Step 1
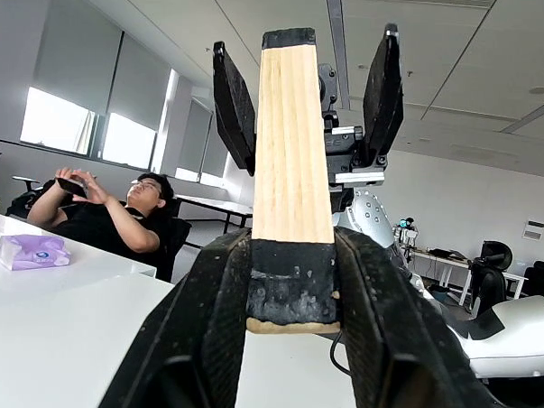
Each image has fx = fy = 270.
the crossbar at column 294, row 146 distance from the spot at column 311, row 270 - 5.3 cm
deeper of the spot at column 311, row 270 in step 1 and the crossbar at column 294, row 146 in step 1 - the crossbar at column 294, row 146 in step 1
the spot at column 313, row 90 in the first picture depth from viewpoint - 12.7 cm
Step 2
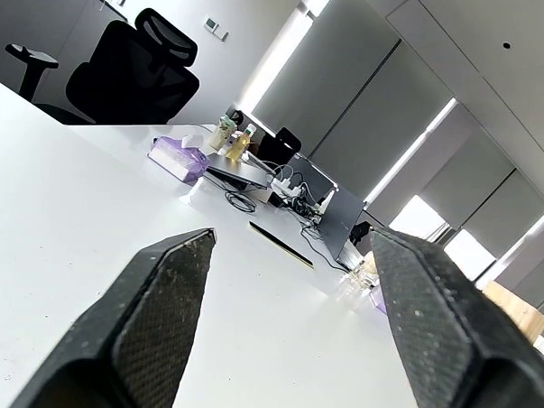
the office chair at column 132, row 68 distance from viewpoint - 149.9 cm
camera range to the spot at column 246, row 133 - 125.3 cm
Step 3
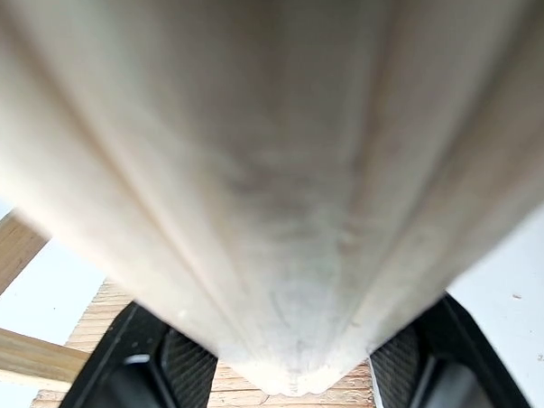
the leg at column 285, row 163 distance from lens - 3.7 cm
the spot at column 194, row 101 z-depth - 3.4 cm
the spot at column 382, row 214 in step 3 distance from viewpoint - 4.0 cm
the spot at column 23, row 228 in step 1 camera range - 92.6 cm
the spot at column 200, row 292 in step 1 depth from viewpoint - 6.0 cm
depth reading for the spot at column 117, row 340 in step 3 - 5.4 cm
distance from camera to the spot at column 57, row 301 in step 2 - 22.5 cm
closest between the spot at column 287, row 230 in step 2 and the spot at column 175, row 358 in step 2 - the spot at column 175, row 358 in step 2
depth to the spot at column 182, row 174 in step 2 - 64.0 cm
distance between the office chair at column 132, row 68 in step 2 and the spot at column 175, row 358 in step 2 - 175.3 cm
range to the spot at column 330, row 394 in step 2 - 33.6 cm
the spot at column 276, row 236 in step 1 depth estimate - 9.2 cm
